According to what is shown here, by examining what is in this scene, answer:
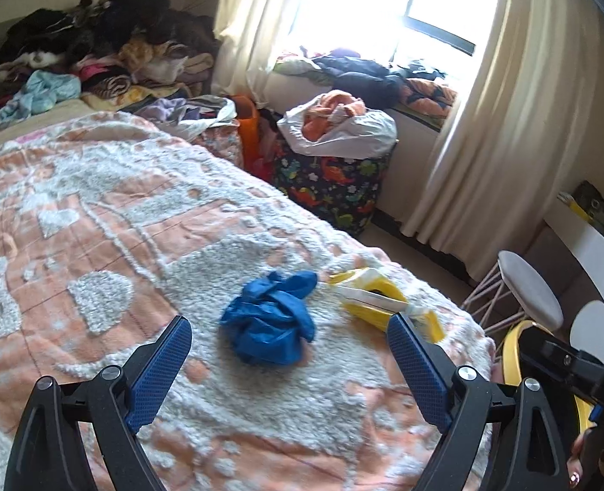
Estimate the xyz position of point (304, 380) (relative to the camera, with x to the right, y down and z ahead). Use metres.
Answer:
(0.002, 0.087, 0.156)

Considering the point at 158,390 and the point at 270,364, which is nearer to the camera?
the point at 158,390

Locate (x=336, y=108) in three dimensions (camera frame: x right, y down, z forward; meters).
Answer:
(0.140, -0.534, 0.926)

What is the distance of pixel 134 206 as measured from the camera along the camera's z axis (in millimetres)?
224

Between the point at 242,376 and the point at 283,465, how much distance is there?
6.1 cm

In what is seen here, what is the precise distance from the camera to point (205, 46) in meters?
1.201

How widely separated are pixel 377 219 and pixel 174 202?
1287mm

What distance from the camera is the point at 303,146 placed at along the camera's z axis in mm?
935

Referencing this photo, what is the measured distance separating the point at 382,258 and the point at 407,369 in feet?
0.754

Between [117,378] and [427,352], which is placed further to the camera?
[427,352]

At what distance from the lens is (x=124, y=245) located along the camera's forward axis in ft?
0.589

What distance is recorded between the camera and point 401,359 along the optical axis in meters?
0.093

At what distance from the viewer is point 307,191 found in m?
1.092

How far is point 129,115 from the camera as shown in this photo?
1.394ft

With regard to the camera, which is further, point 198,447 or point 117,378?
point 198,447

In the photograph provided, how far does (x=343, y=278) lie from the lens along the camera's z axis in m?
0.212

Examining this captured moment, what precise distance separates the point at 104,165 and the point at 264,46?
1.354 meters
